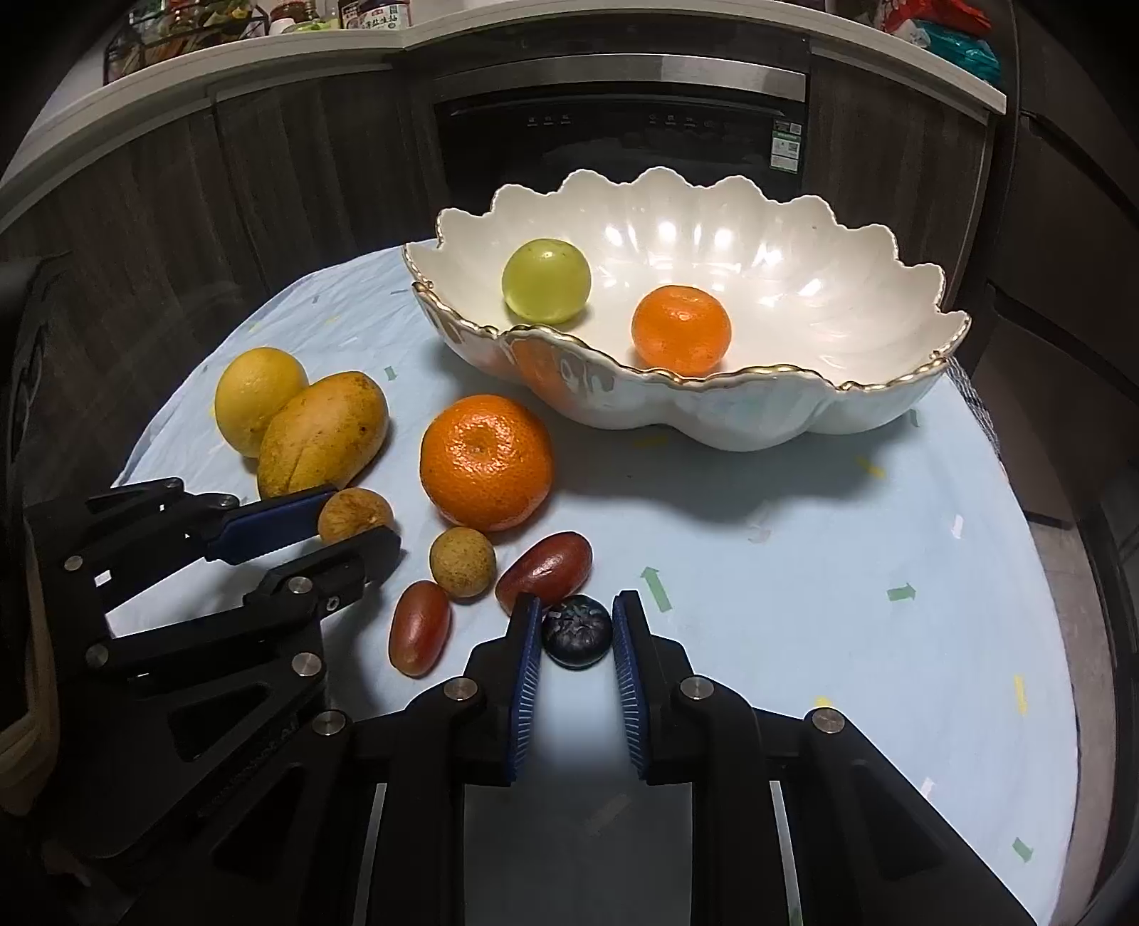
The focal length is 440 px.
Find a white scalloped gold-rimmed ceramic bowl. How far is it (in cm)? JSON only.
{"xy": [890, 383], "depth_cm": 10.4}
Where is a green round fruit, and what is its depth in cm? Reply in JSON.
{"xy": [546, 278], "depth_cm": 20.1}
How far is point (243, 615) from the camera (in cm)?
7.9
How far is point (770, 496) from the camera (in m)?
0.155
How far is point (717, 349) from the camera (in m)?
0.175
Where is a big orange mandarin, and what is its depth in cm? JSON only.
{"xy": [487, 461], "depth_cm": 13.5}
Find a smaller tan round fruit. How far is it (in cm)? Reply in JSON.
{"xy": [464, 561], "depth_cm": 12.8}
